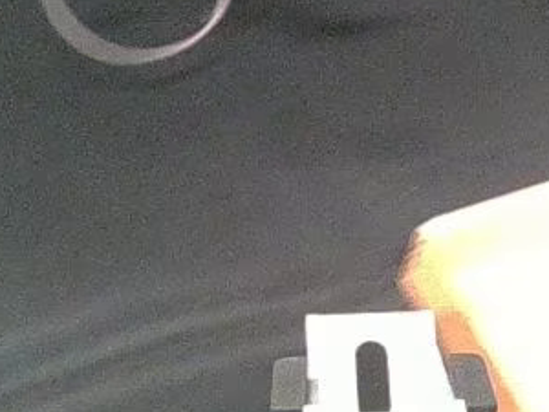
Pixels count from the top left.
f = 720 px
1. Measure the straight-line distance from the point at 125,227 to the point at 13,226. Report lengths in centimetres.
Around 5 cm
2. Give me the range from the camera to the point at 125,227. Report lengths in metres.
Around 0.31 m
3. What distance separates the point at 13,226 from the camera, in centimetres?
Around 31 cm
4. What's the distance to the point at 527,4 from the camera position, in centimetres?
Around 43 cm
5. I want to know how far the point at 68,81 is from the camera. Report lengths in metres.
Around 0.36 m
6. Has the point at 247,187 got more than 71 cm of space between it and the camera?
No
